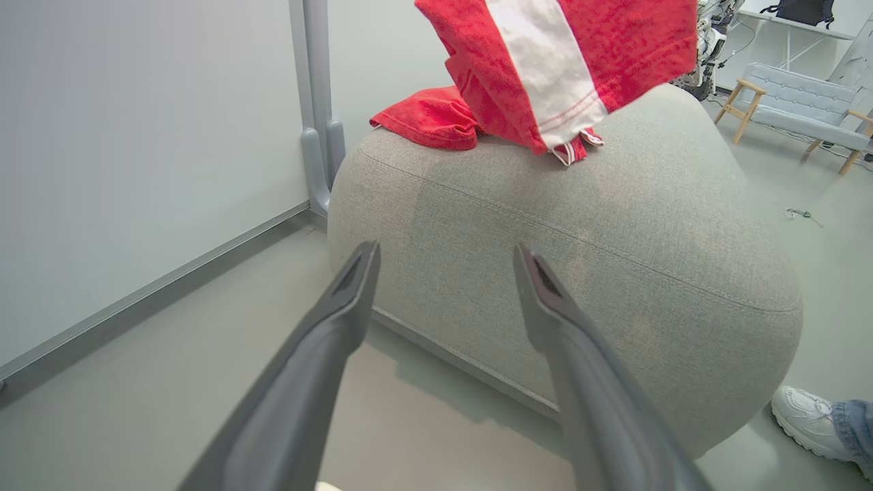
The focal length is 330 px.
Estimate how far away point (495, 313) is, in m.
0.367
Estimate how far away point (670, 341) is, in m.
0.300
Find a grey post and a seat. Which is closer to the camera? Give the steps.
Grey post: at (314, 103), depth ~ 64.3 cm
Seat: at (560, 258), depth ~ 32.3 cm
Comparison: 32.3 < 64.3
Closer: seat
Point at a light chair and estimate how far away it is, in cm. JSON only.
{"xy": [791, 113], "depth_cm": 159.4}
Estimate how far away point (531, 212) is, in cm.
33.8
